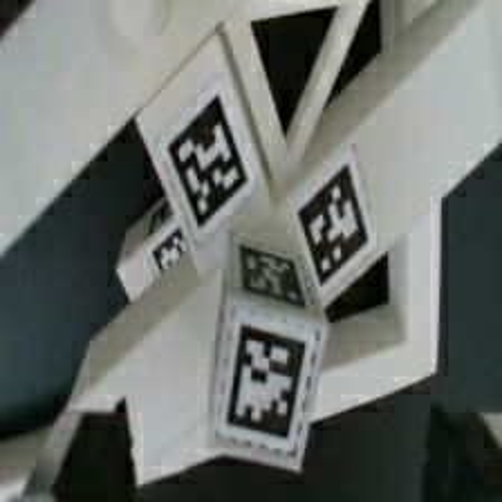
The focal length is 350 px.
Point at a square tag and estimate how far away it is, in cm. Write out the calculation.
Position in the image: (205, 155)
Edges: (168, 173), (244, 148)
Span in pixels = sqrt((244 - 168)^2 + (173 - 148)^2) = 80 px
Actual span ≈ 2.6 cm
Distance = focal length * actual span / span in pixels = 350 * 2.6 / 80 = 11.4 cm
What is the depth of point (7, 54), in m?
0.11
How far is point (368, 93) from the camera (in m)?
0.13
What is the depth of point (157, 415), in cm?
13.8
